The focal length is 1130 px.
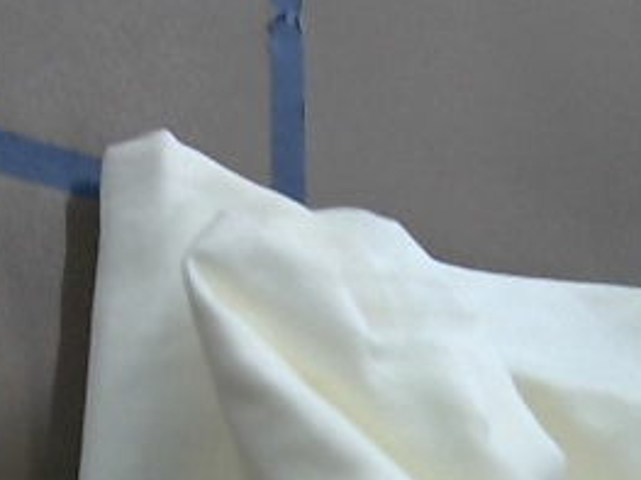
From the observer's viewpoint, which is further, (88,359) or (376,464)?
(88,359)

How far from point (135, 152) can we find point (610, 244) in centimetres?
15.7

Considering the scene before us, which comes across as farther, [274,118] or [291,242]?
[274,118]

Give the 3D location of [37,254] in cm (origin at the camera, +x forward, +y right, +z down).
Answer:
(22.1, -5.6, 0.3)

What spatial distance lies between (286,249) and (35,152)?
0.062 meters

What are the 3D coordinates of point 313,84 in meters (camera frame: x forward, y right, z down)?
(0.287, -0.002, -0.038)

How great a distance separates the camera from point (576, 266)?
325mm

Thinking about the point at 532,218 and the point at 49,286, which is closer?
the point at 49,286

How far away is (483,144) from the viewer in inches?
12.56

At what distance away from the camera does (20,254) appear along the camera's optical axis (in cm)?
21.9

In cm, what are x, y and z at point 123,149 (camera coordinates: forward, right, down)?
(23.9, -4.1, -1.9)

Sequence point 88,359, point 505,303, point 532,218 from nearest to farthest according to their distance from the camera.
point 88,359, point 505,303, point 532,218

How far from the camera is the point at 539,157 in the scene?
0.332 m

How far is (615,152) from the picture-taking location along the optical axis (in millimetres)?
356

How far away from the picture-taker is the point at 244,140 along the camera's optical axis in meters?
0.267

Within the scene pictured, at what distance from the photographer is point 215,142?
261 mm

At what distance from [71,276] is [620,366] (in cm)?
15.1

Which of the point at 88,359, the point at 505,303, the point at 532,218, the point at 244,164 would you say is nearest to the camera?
the point at 88,359

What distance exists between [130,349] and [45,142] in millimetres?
48

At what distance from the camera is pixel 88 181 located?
9.27 inches

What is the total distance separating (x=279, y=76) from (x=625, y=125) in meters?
0.130

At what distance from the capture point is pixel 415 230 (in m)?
0.291

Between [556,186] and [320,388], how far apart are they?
0.155 m
